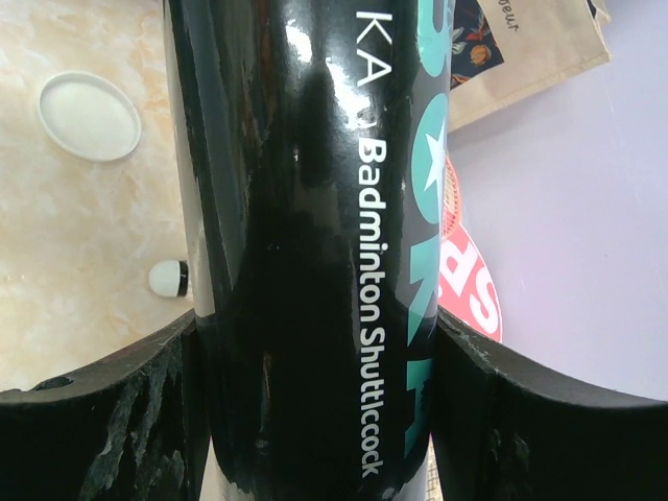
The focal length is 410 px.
**Would shifting the gripper slightly rightward, as seen by the camera, bring it nearer to the shuttlecock?**
no

**If a hook dragged the shuttlecock horizontally until it reached the nearer side edge of the picture, would it move left or right?**
left

**When the gripper slides sideways to push the white round lid, which side of the gripper trails, right or left, from the camera's view?**
right

**Would shifting the gripper to the left, as the camera sees it, shrink its sideways misalignment with the white round lid?**
yes

